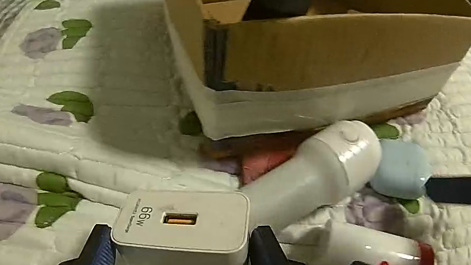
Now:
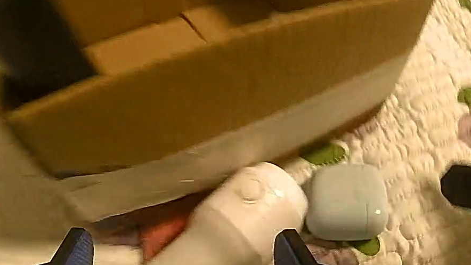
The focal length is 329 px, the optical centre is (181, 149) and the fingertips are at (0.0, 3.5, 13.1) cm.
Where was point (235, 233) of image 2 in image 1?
[338, 164]
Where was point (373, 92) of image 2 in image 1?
[427, 88]
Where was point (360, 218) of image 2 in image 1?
[409, 182]
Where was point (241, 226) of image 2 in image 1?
[342, 159]
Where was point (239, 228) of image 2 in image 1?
[341, 160]
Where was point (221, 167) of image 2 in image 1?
[327, 112]
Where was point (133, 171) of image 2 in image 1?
[273, 97]
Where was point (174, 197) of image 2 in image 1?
[286, 132]
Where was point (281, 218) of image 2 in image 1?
[365, 162]
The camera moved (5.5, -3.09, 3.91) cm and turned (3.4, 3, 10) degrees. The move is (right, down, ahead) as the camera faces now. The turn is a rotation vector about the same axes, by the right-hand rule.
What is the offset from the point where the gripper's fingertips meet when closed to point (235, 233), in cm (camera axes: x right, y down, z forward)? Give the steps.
Match in image 1: (338, 164)
Lens distortion: too large to triangulate
Depth ≈ 13.1 cm
Right of the camera ≈ 2.2 cm
Down from the camera ≈ 3.5 cm
Offset = (right, down, depth) − fingertips = (2.2, 3.5, 13.1) − (0.0, 3.5, 13.1) = (2.2, 0.0, 0.0) cm
Would closing now pinch that exact spot? maybe
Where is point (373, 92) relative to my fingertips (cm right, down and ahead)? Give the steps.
Match in image 1: (427, 88)
Lens distortion: too large to triangulate
Depth ≈ 16.8 cm
Right of the camera ≈ 11.3 cm
Down from the camera ≈ -3.4 cm
Offset = (right, down, depth) − fingertips = (11.3, -3.4, 16.8) − (0.0, 3.5, 13.1) = (11.3, -6.9, 3.7) cm
Would closing now pinch that exact spot? no
